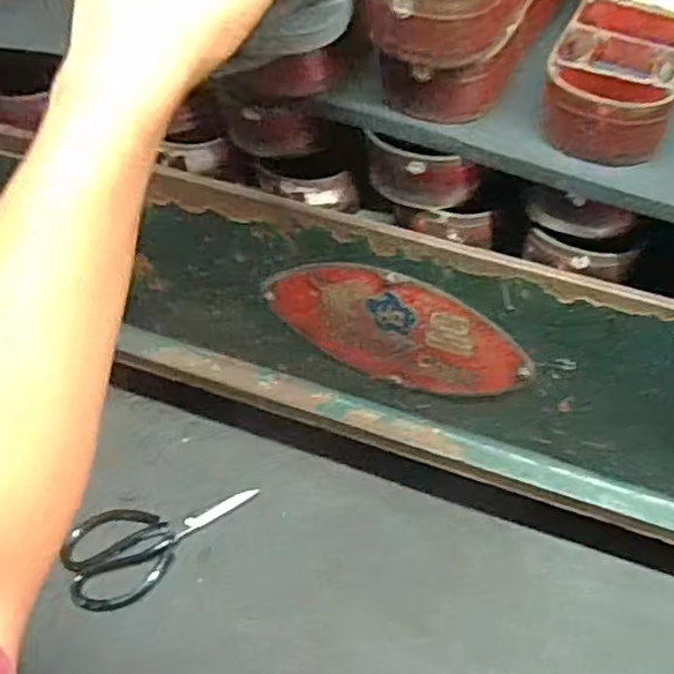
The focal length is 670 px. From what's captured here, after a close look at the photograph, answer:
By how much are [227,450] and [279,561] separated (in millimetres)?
149

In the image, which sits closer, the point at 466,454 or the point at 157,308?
the point at 466,454

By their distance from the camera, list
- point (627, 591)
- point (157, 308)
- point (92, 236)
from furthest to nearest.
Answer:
point (157, 308)
point (627, 591)
point (92, 236)

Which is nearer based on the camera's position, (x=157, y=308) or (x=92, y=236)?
(x=92, y=236)

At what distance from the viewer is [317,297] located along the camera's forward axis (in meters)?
0.581

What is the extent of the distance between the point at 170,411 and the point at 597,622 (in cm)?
51.7

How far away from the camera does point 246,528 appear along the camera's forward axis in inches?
26.56

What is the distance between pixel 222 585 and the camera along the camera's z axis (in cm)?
63.4

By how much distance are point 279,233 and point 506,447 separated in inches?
10.64

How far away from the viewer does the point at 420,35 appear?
413 mm

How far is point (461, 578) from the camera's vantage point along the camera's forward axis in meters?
0.625

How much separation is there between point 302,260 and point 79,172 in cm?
24.7

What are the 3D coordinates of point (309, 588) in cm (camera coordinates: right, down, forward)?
(-2.5, 24.5, 62.6)

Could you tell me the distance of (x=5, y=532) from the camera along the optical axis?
299mm

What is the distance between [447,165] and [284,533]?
0.397m

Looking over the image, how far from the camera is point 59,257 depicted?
32.5 centimetres

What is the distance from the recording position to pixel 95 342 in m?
0.337

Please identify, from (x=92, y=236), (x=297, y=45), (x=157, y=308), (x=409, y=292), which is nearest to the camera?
(x=92, y=236)

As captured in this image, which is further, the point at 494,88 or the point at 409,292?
the point at 409,292

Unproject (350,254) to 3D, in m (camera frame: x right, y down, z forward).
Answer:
(0.014, -0.058, 0.526)

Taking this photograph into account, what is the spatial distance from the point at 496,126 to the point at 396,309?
157 mm

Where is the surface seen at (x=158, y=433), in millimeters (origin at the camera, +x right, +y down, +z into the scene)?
(-190, 113, 765)

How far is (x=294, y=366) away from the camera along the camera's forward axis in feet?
2.203
